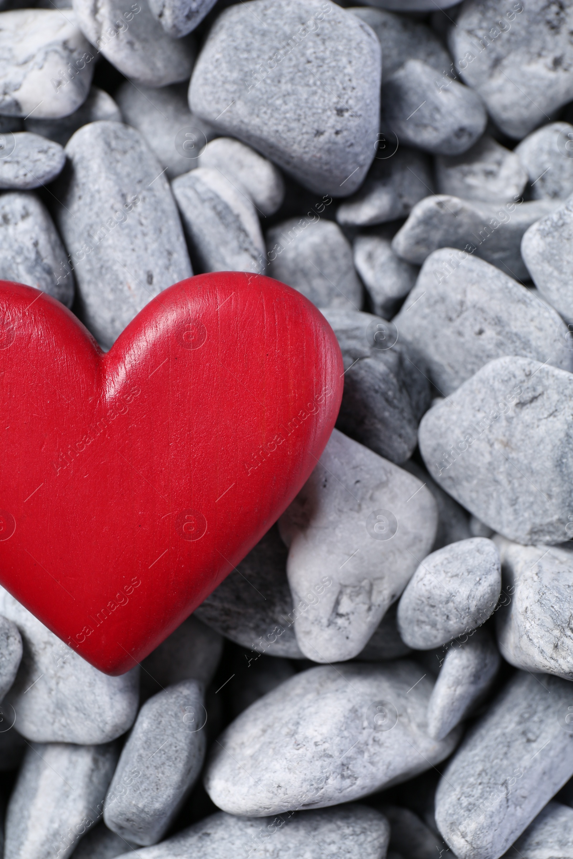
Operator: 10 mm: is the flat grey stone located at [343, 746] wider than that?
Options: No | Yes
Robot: Yes
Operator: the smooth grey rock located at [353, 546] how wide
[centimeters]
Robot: 2.8 cm
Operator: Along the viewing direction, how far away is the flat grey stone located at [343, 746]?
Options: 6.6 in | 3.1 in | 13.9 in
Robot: 6.6 in
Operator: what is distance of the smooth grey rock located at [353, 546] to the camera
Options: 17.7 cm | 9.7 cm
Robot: 17.7 cm
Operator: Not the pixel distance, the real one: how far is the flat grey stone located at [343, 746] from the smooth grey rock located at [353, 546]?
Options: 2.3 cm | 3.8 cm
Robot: 3.8 cm
